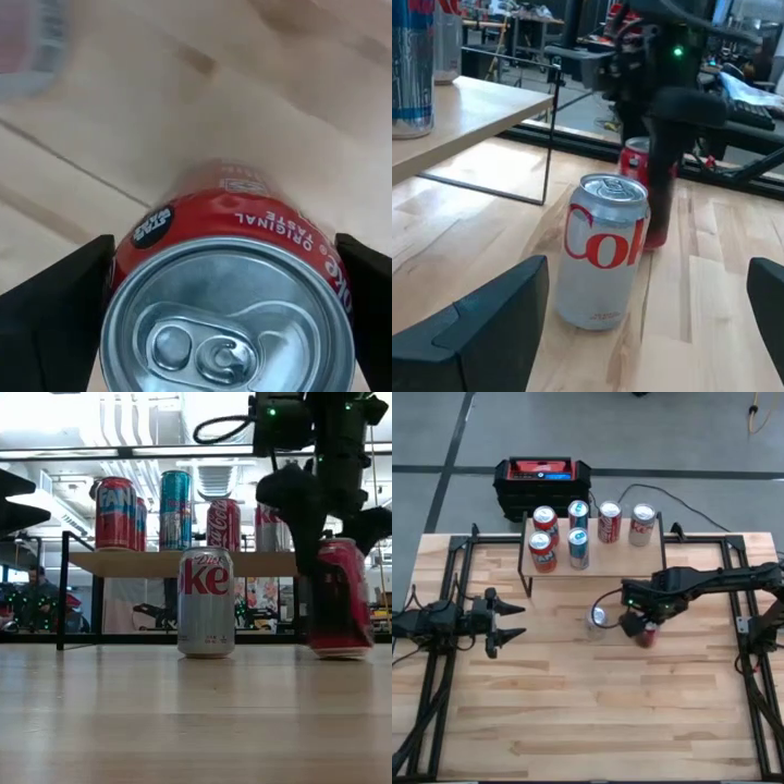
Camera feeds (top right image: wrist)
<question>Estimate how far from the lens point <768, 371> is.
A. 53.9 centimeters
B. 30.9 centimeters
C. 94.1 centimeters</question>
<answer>B</answer>
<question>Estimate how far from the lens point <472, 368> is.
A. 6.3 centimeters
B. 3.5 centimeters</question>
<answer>A</answer>
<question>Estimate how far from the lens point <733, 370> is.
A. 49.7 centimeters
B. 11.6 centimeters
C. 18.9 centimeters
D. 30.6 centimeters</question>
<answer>D</answer>
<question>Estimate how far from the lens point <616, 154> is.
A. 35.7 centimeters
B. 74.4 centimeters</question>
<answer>B</answer>
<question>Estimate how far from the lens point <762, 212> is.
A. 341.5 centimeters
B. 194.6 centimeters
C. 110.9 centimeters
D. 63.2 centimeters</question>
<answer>D</answer>
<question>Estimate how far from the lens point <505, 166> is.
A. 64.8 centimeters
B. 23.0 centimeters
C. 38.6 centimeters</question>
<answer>A</answer>
